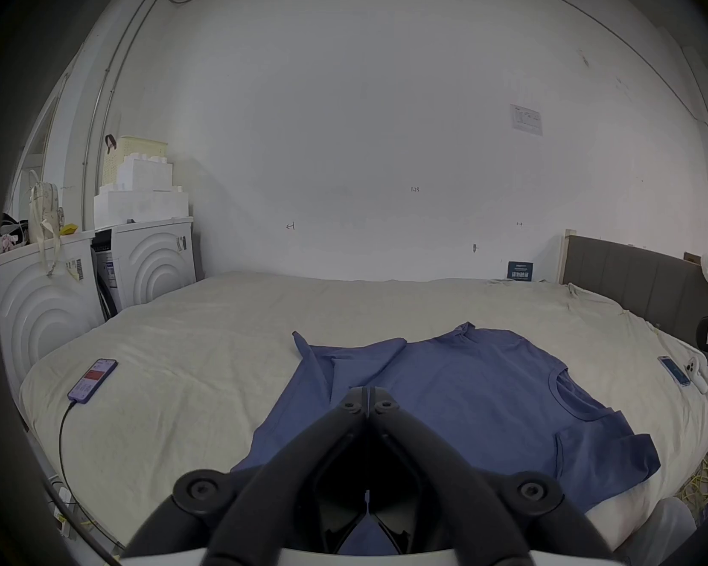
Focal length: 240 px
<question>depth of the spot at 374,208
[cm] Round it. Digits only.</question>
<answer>118</answer>
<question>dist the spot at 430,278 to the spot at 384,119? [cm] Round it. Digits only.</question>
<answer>88</answer>
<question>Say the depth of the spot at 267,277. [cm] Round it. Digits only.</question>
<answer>119</answer>
